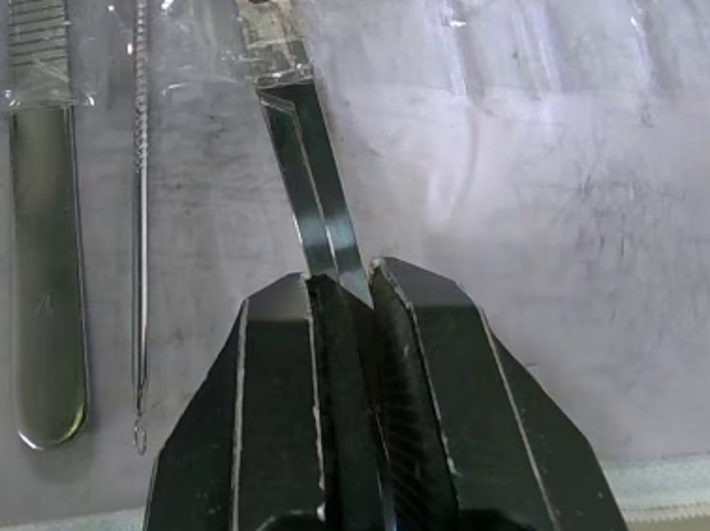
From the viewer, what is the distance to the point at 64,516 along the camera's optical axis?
10.6cm

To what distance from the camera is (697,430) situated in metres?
0.121

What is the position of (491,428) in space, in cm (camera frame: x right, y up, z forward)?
(1.2, -1.4, 6.6)

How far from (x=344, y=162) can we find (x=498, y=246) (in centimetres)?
2.9

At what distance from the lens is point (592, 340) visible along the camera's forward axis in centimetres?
12.3

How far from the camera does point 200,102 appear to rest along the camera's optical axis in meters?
0.121

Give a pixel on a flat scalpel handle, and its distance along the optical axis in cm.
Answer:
[46,173], 11.6 cm

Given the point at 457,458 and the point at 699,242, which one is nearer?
the point at 457,458

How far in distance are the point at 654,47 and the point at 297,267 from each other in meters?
0.076

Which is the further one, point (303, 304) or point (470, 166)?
point (470, 166)

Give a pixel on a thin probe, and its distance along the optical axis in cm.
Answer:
(139, 173), 11.8 cm

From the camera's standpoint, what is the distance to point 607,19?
13.6 cm

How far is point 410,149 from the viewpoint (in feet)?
0.408

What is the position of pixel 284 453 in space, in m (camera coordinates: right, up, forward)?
(-0.006, -0.016, 0.062)

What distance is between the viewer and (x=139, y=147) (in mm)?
119

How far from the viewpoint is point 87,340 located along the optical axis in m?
0.112

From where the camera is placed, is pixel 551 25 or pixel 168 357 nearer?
pixel 168 357

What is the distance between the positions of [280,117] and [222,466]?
2.89 inches

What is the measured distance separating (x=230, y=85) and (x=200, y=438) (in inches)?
2.91
